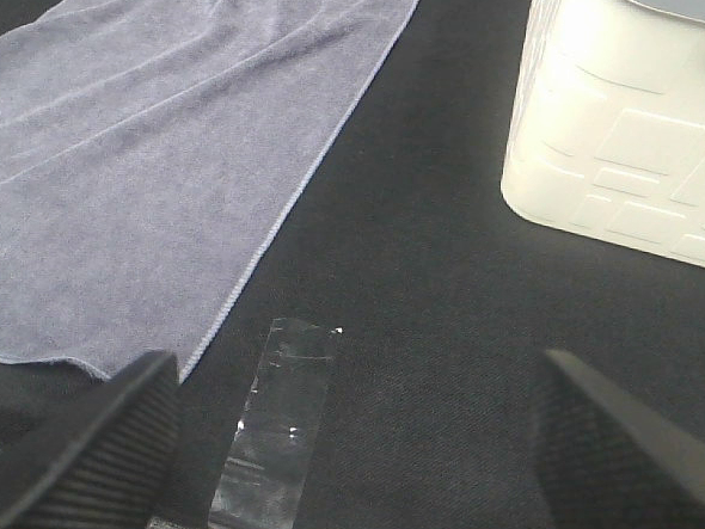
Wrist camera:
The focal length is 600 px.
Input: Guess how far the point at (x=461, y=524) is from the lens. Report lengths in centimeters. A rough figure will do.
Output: 31 centimeters.
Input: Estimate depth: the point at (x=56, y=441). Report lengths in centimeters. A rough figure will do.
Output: 8 centimeters.
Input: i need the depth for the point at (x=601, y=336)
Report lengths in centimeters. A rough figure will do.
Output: 37 centimeters.
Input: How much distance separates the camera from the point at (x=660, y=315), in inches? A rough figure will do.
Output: 15 inches.
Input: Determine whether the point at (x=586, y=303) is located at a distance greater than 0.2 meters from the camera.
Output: Yes.
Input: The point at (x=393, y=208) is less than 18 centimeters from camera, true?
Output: No.
